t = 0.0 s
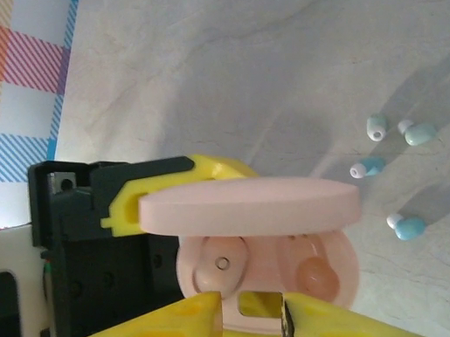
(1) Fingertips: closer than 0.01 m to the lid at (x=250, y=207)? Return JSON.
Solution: {"estimate": false}
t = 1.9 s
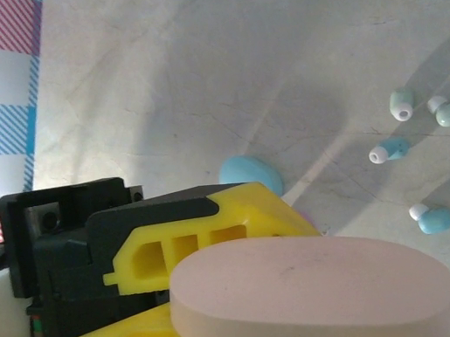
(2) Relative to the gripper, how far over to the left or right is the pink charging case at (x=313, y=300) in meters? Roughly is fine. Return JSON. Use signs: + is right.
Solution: {"right_m": 0.01}
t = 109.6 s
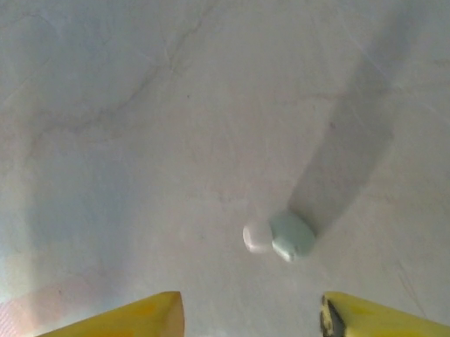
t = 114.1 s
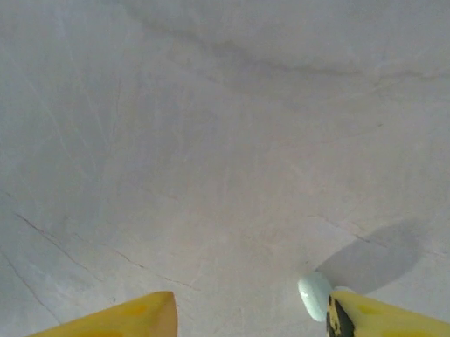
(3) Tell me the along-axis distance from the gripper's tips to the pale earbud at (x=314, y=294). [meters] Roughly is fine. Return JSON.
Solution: {"estimate_m": 0.05}
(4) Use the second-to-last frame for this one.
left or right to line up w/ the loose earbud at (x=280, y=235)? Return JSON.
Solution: {"estimate": "right"}
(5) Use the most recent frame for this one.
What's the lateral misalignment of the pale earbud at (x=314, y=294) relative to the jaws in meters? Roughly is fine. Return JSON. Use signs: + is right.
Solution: {"right_m": 0.03}
